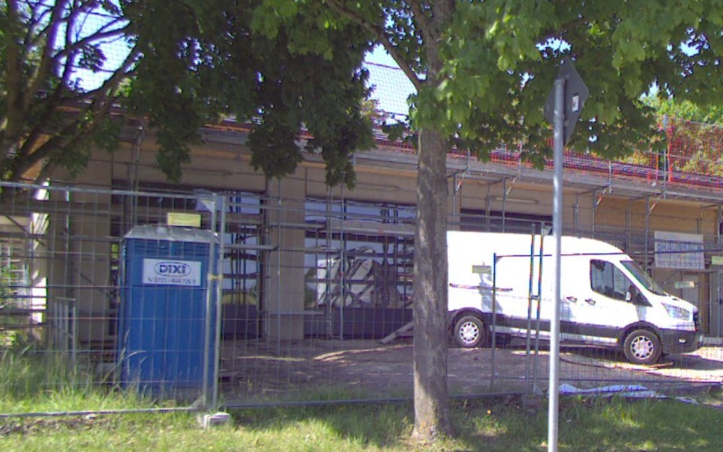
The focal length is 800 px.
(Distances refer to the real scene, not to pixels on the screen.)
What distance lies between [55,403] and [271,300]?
12917mm

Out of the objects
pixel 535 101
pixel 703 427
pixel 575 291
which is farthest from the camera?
pixel 575 291

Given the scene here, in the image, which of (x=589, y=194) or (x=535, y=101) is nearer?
(x=535, y=101)

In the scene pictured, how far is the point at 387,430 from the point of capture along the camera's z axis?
22.7ft

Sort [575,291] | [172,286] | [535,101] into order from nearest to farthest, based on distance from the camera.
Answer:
[535,101] < [172,286] < [575,291]

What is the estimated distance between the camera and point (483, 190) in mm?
21620

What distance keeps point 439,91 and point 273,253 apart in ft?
44.0

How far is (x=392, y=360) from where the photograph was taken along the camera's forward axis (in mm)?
15010

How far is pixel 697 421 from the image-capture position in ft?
25.6

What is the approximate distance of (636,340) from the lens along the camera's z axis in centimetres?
1515

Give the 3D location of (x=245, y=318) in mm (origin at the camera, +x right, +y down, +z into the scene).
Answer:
(-2790, 2212, 19987)

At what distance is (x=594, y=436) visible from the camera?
7.13m

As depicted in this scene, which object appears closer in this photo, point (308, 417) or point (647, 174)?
point (308, 417)

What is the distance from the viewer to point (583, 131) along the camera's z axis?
29.2 feet

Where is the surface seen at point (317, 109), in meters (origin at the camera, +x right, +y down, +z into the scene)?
(-0.49, -1.32, 9.80)

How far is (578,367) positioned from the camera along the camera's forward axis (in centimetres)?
1373

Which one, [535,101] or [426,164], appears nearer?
[535,101]

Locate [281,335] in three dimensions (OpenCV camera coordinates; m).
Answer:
(-1.93, 2.61, 19.95)

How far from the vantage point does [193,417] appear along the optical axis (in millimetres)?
7004

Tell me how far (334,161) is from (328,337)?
26.8 feet

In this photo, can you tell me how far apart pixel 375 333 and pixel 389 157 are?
4.85 metres

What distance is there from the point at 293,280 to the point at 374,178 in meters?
3.43

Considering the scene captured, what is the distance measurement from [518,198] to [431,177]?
1643cm
